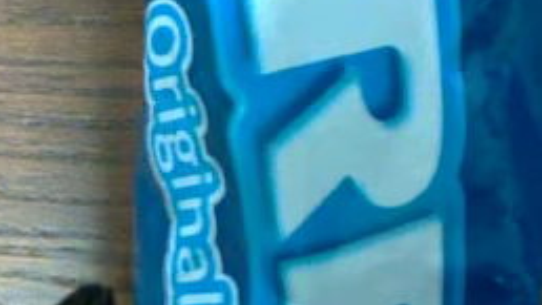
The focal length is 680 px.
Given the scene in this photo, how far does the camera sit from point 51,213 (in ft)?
0.348

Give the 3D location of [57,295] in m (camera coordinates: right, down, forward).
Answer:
(-0.033, 0.022, 0.109)

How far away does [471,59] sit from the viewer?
0.195ft

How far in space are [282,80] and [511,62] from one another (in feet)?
0.068

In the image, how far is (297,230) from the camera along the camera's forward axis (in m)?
0.063

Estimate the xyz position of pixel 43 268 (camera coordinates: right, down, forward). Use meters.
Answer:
(-0.035, 0.018, 0.108)

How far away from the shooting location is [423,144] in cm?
6.1

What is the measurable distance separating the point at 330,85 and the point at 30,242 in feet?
0.218

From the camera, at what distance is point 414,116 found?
60 mm

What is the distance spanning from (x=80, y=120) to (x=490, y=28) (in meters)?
0.065

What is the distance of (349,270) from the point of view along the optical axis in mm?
64

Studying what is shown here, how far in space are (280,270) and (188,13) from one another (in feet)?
0.081

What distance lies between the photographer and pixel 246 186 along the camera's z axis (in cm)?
6.3

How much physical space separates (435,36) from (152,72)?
0.087 feet

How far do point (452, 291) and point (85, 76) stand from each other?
0.062 m

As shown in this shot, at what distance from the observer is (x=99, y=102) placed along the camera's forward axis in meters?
0.101

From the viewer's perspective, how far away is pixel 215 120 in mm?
62

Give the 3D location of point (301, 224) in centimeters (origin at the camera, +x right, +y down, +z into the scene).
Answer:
(0.3, 0.6, 6.3)
